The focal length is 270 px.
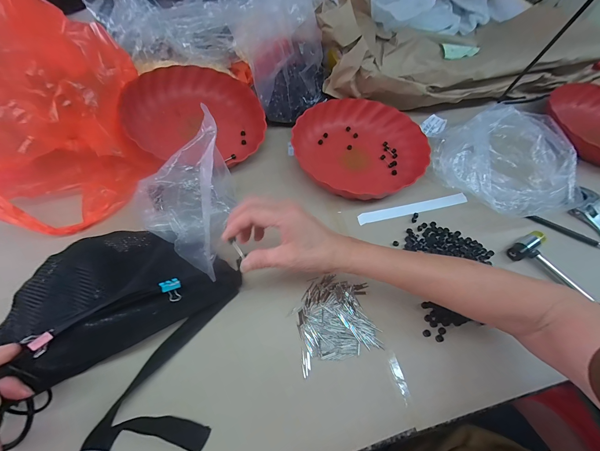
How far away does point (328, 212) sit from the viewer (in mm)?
465

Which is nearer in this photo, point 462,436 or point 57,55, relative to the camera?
point 462,436

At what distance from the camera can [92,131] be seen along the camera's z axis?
0.40 meters

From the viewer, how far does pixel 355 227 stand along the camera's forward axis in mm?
452

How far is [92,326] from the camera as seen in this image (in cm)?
28.4

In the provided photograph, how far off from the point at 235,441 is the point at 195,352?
0.11m

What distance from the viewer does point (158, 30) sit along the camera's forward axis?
541 mm

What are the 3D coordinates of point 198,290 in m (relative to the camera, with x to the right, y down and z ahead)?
(-0.129, 0.082, 0.343)

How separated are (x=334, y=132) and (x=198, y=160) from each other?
0.33m

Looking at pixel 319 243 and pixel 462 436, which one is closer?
pixel 319 243

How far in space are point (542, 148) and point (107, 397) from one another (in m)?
0.74

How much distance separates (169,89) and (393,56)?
0.44m

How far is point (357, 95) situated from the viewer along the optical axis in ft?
1.80

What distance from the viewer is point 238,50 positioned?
0.56 meters

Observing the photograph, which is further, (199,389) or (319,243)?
(199,389)

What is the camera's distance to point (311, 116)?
538 millimetres

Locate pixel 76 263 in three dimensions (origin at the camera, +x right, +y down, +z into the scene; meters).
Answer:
(-0.257, 0.044, 0.312)

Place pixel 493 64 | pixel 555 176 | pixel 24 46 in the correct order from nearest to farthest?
1. pixel 24 46
2. pixel 555 176
3. pixel 493 64

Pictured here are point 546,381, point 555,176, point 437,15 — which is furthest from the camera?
point 437,15

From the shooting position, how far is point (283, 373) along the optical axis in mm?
365

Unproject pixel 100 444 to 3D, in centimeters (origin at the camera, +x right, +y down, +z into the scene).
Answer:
(-20.9, 22.9, 28.5)

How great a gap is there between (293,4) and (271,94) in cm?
15.2

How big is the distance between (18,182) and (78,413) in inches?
13.55
